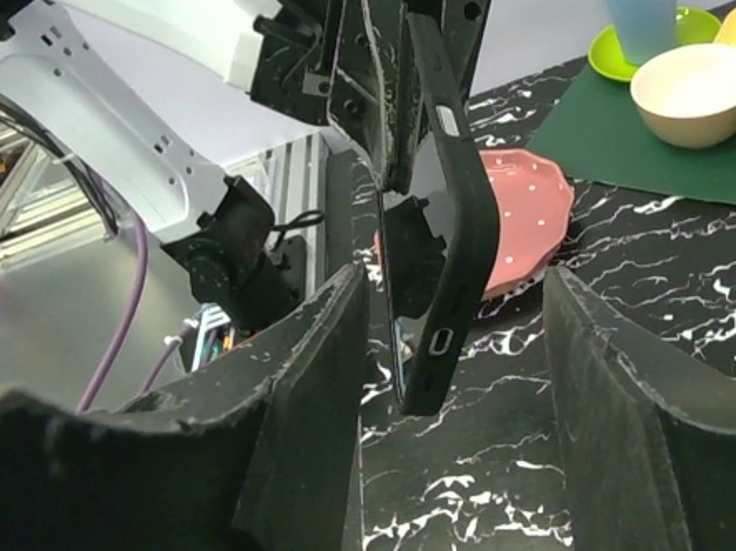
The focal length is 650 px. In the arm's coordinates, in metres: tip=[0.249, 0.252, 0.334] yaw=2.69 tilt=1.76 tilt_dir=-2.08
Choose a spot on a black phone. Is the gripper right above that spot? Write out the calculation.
Black phone: pixel (450, 243)
Where the gripper would land: (459, 287)
Gap right in the image: about 0.000 m
Gap up in the image: about 0.009 m
Image right, in the arm's axes = (cos(yaw), sin(yaw)) = (cos(2.69), sin(2.69)) = (-0.900, 0.436)
Image up, in the arm's axes = (-sin(yaw), cos(yaw)) = (-0.436, -0.900)
Move = gap right * image right + gap up * image up = 0.000 * (-0.900, 0.436) + 0.009 * (-0.436, -0.900) = (-0.004, -0.008) m
Goal = tip + move = (0.249, 0.252) + (-0.004, -0.008) = (0.245, 0.244) m
Distance to move = sqrt((-0.004)^2 + (-0.008)^2) = 0.009 m
Lined up (within 0.02 m)? 0.009 < 0.02, so yes
